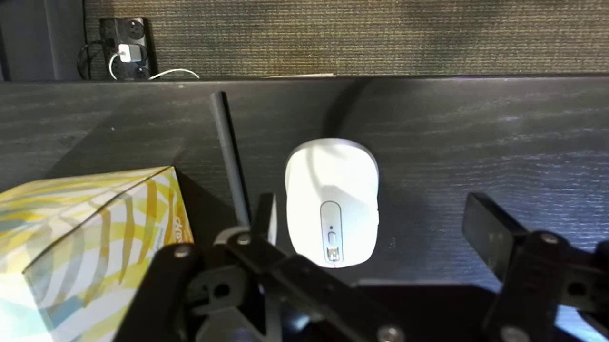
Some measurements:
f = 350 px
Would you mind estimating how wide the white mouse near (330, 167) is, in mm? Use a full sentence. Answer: The white mouse near (330, 167) has a width of 56mm.
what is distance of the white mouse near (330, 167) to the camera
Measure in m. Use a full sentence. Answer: The camera sees the white mouse near (330, 167) at a depth of 0.210m.
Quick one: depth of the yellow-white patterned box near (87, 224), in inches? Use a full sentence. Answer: The camera is separated from the yellow-white patterned box near (87, 224) by 6.5in.
